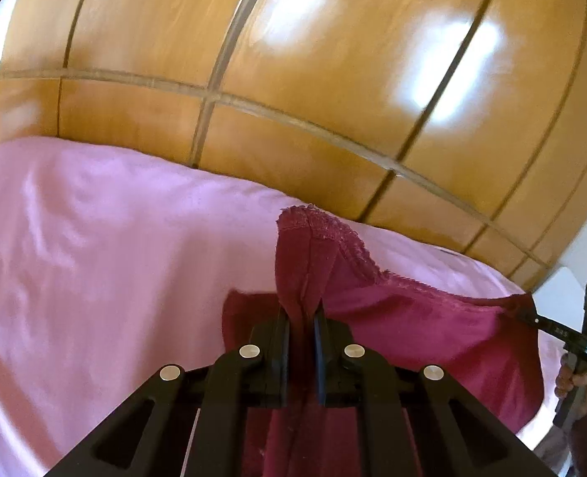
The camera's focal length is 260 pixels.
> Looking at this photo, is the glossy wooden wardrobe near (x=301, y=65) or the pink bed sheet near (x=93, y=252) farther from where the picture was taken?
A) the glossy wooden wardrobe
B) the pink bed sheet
A)
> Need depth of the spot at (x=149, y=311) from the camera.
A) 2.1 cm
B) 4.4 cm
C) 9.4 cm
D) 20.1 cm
D)
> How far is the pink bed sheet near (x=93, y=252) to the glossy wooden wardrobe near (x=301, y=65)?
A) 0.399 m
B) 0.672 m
A)
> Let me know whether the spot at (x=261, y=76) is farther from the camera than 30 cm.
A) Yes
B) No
A)
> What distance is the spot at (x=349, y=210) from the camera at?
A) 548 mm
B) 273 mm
A)
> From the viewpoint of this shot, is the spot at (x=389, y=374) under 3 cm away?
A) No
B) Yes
A)
